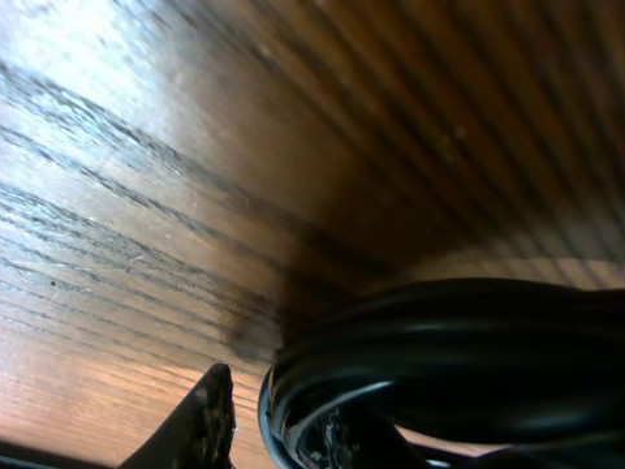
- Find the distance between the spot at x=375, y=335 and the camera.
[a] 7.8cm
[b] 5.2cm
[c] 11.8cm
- [a]
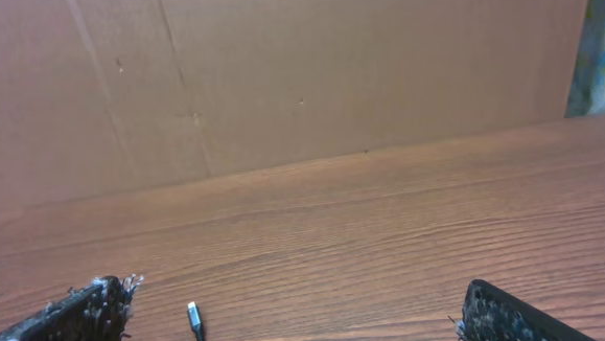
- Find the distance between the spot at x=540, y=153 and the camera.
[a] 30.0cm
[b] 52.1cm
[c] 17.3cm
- [b]
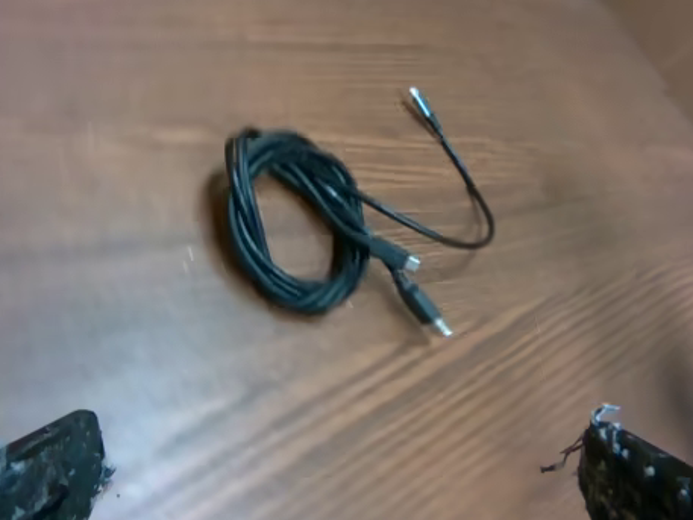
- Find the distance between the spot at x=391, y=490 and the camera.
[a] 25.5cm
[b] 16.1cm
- [a]
